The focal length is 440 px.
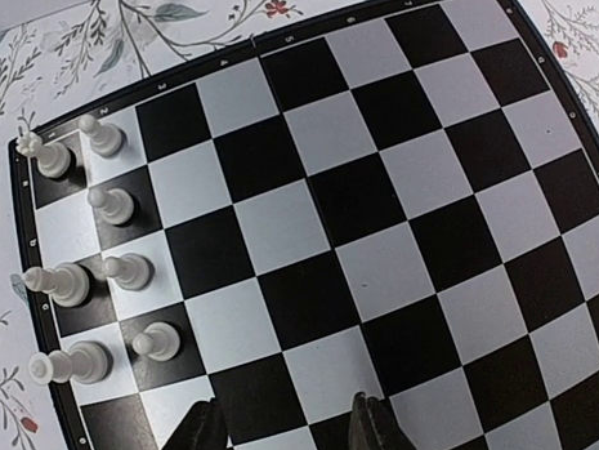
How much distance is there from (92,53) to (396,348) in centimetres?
22.2

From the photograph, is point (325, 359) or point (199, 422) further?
point (325, 359)

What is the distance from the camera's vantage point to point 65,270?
168 mm

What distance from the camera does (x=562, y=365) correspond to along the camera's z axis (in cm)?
15.7

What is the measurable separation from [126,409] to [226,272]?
0.074 m

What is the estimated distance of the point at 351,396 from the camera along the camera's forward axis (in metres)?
0.162

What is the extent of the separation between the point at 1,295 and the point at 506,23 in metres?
0.299

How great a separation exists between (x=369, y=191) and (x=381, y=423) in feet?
0.361

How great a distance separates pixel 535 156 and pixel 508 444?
12.4cm

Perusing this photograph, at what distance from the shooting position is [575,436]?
0.151 m

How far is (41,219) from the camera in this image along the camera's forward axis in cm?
18.5

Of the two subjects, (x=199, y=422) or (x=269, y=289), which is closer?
(x=199, y=422)

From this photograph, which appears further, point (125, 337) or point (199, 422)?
point (125, 337)

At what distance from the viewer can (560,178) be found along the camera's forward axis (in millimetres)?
173

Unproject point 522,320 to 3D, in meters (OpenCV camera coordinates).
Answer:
(0.092, 0.040, 0.163)

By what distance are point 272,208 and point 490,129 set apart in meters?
0.102

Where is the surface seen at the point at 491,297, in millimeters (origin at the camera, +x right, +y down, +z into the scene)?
(78, 30, 166)

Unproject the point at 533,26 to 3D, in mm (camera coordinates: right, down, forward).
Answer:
(123, -100, 189)

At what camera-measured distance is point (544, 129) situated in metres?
0.178

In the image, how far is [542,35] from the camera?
205 mm

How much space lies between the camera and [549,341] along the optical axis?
16.0 centimetres
